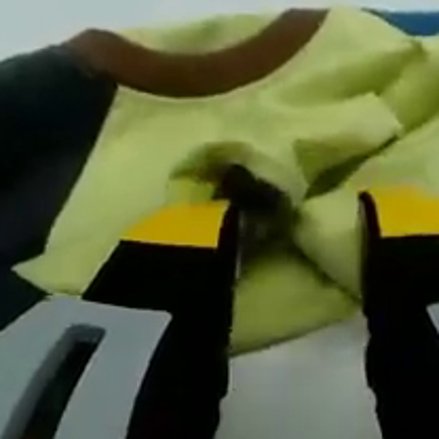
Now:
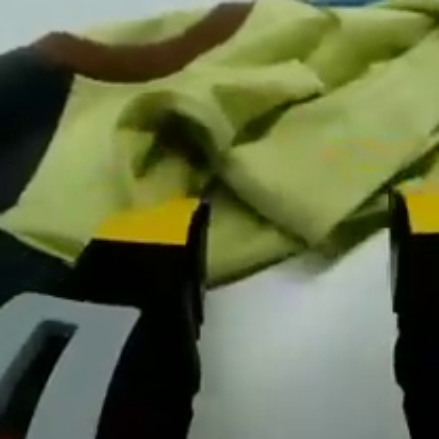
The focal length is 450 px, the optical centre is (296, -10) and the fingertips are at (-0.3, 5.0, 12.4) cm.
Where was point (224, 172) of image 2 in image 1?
[293, 227]
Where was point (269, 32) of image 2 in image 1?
[347, 60]
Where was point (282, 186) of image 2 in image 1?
[348, 242]
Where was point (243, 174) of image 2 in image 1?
[313, 230]
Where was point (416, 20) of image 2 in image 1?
out of view
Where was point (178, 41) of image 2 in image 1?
[238, 52]
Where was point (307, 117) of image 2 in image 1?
[383, 168]
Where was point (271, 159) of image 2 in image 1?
[340, 212]
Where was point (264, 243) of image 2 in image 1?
[327, 304]
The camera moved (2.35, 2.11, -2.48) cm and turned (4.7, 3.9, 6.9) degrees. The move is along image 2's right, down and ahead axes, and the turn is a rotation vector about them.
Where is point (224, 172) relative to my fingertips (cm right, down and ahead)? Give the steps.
Match in image 1: (293, 227)
Lens distortion: too large to triangulate
Depth ≈ 14.8 cm
Right of the camera ≈ -2.5 cm
Down from the camera ≈ 6.4 cm
Offset = (right, down, depth) − fingertips = (-2.5, 6.4, 14.8) − (-0.3, 5.0, 12.4) = (-2.2, 1.4, 2.4) cm
Between the fingers? no
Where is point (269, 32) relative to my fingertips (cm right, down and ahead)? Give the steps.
Match in image 1: (347, 60)
Lens distortion: small
Without the rotation = (347, 60) rotated by (-4.7, -3.9, -6.9) degrees = (327, 93)
Shift in y = 93 − 32 = 61 px
Pixels from centre = 93 − (-10) = 103 px
Depth = (focal length × move down − pixels from centre × move ahead) / shift = (450 × 2.11 − 103 × (-2.48)) / 61 = (949.5 − (-255.44)) / 61 = 1204.94 / 61 = 19.8 cm
Right of the camera = (x − centre x) × depth / focal length = (269 − 296) × 19.8 / 450 = -1.2 cm
Down from the camera = (y − centre y) × depth / focal length = (32 − (-10)) × 19.8 / 450 = 1.8 cm
Offset = (right, down, depth) − fingertips = (-1.2, 1.8, 19.8) − (-0.3, 5.0, 12.4) = (-0.9, -3.2, 7.4) cm
Between the fingers? no
